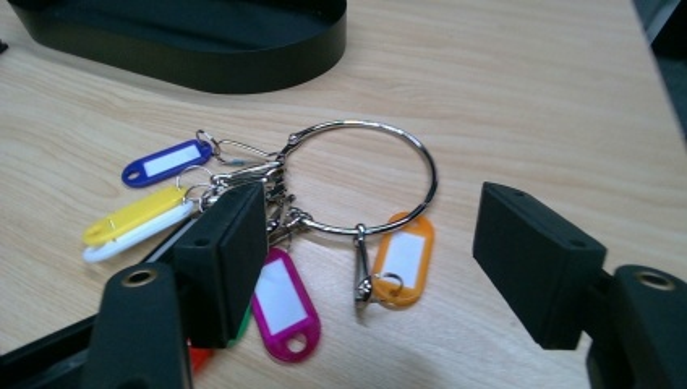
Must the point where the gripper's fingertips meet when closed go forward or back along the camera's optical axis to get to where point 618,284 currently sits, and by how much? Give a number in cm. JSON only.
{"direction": "back", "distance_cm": 5.0}

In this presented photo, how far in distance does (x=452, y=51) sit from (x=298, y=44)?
0.13 meters

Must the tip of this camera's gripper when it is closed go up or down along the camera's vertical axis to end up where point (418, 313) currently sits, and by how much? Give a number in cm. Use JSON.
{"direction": "down", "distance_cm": 4.0}

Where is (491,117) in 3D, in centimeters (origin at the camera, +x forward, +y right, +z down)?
(22.5, 9.6, -4.9)

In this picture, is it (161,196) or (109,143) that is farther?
(109,143)

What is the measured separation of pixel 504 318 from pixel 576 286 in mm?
79

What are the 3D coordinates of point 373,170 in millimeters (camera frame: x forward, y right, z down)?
(191, 17, -13)

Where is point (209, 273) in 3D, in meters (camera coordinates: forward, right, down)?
(0.067, -0.025, 0.015)

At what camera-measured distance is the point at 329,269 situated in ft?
0.49

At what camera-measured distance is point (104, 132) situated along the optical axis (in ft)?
0.69

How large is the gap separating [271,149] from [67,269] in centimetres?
10.9

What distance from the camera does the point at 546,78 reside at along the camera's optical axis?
0.26 metres

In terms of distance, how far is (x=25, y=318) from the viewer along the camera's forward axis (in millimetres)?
135

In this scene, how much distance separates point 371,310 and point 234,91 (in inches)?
6.82

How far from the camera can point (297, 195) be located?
0.18 meters

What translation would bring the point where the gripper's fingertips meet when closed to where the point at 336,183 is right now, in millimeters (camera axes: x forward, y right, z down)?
(72, -12, -12)

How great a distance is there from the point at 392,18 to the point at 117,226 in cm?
28.7

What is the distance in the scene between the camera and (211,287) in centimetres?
6.7

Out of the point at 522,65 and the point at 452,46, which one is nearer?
the point at 522,65

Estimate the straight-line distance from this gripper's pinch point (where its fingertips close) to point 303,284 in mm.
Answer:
52

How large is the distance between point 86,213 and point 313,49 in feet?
0.54

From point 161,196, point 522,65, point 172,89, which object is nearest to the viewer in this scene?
point 161,196

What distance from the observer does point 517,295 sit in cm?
8.0

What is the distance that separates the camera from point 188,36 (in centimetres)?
29.3

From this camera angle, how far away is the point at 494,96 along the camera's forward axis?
24.1 cm

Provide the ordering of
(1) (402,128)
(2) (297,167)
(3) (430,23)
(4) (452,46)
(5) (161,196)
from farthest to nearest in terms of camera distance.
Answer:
1. (3) (430,23)
2. (4) (452,46)
3. (1) (402,128)
4. (2) (297,167)
5. (5) (161,196)

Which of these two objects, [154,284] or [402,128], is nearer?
[154,284]
